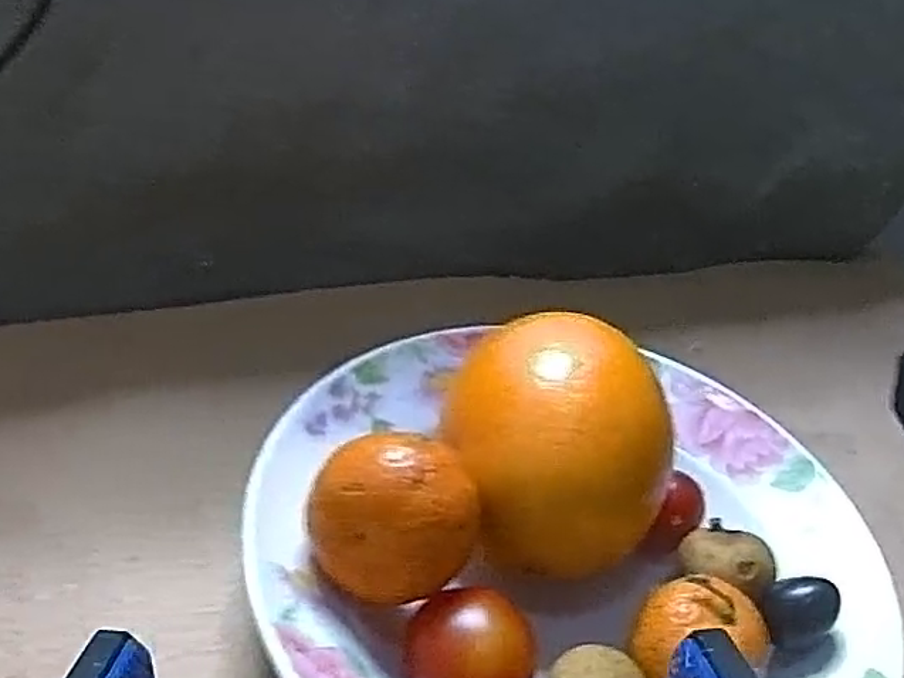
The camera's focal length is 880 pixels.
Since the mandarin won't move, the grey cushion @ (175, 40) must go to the right in the image to meet it.
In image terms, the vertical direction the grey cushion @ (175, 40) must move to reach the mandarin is down.
